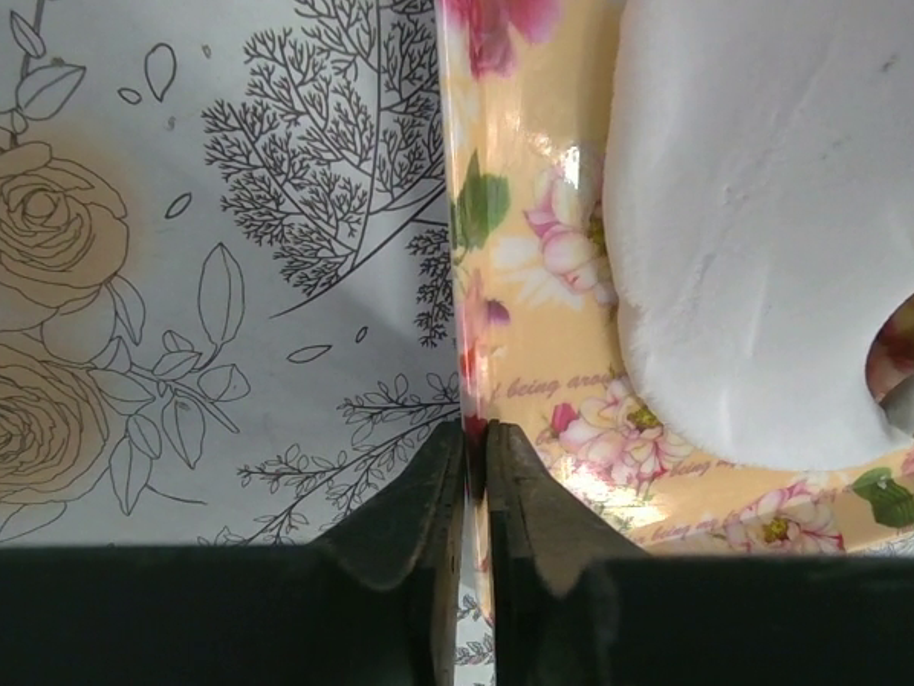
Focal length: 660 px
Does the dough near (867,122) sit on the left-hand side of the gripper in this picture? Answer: no
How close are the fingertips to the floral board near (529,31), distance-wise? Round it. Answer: approx. 3 inches
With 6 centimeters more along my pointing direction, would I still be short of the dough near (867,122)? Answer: no
